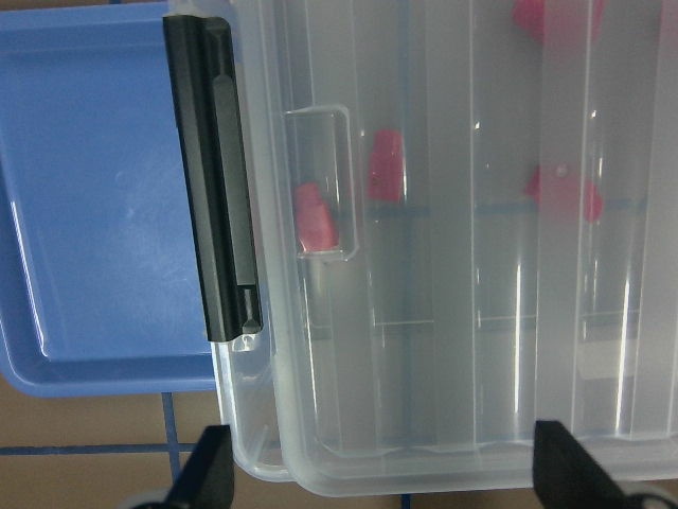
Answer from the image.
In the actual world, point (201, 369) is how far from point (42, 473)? 22.0 cm.
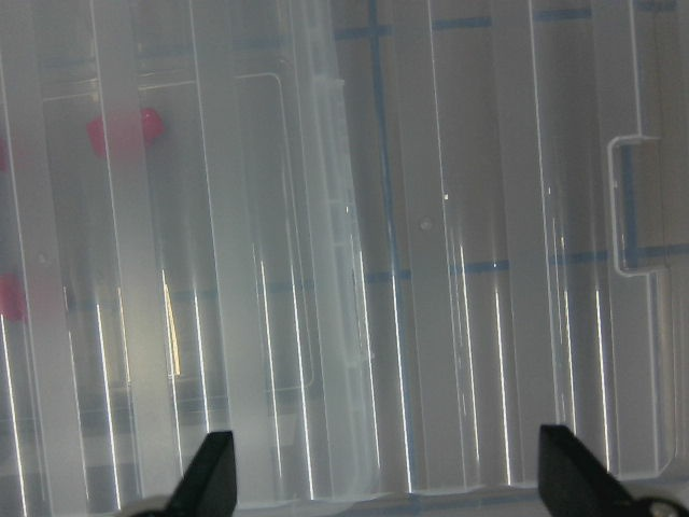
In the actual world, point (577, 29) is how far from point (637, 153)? 13.7 cm.
